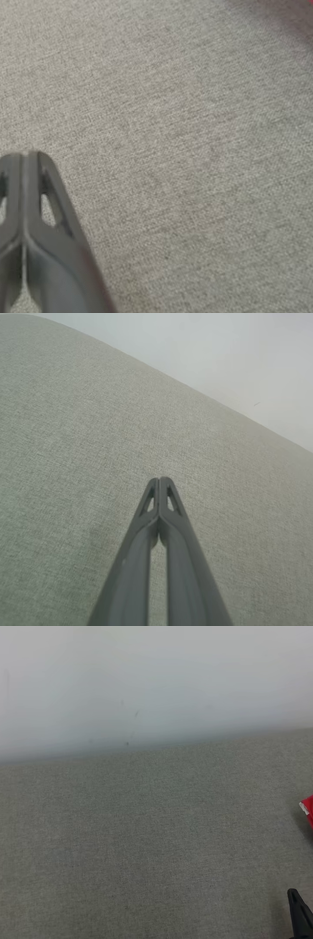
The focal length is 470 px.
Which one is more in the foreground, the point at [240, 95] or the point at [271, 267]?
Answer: The point at [271, 267].
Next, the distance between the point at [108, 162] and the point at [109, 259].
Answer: 1.6 in.
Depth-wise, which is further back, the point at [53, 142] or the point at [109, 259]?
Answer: The point at [53, 142].
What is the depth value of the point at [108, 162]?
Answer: 7.5 in.
